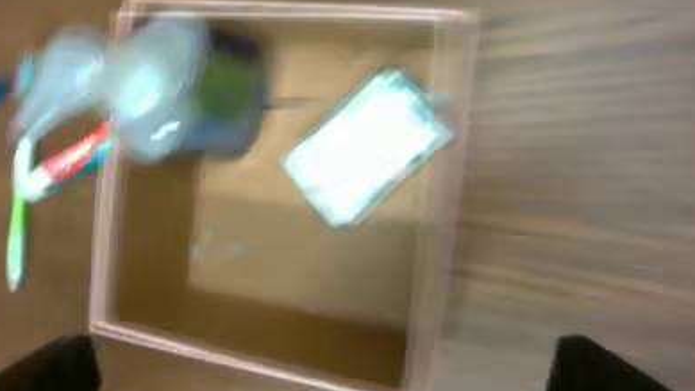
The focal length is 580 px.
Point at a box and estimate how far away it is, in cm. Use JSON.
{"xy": [242, 288], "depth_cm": 40.9}
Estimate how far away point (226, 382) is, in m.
0.414
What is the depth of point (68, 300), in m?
0.460
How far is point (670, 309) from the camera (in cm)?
32.4
